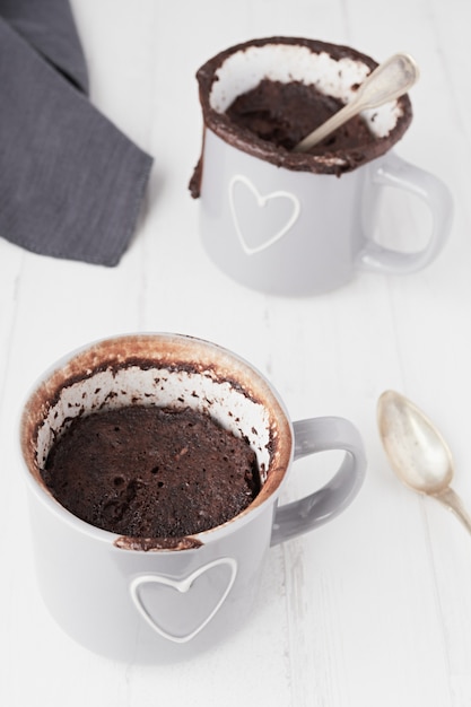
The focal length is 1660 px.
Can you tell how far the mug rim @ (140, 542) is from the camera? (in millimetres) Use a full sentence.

From where the picture was taken, the mug rim @ (140, 542) is about 530 mm away.

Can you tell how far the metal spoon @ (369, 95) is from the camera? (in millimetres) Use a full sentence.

From where the picture was taken, the metal spoon @ (369, 95) is about 691 mm away.

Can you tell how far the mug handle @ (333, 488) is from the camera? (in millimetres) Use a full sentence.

From where the picture was taken, the mug handle @ (333, 488) is about 608 mm away.

